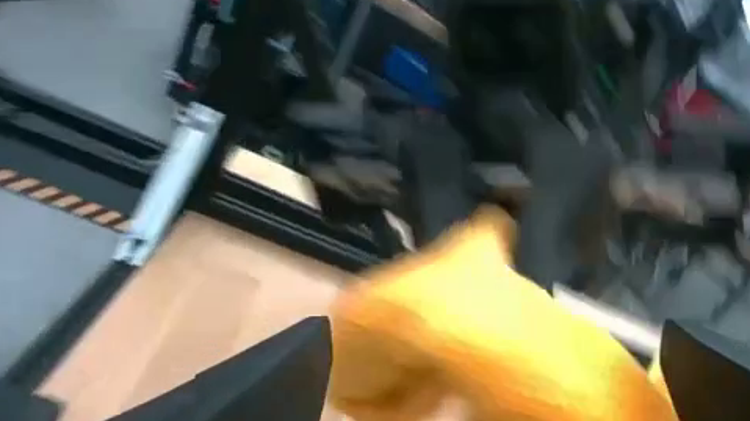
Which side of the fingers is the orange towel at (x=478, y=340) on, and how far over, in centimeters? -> left 0.5 cm
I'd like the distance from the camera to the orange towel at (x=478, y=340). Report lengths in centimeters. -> 10.3 cm
